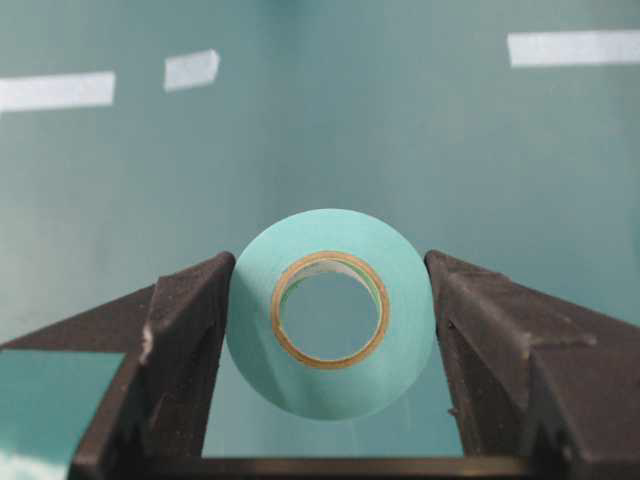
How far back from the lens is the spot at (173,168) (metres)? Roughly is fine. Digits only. 0.30
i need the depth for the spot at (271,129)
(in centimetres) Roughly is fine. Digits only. 30
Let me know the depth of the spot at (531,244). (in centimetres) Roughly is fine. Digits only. 28
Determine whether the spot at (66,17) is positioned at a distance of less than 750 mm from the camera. yes
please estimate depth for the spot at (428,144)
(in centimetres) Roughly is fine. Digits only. 30
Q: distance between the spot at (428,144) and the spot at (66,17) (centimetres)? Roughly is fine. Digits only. 20
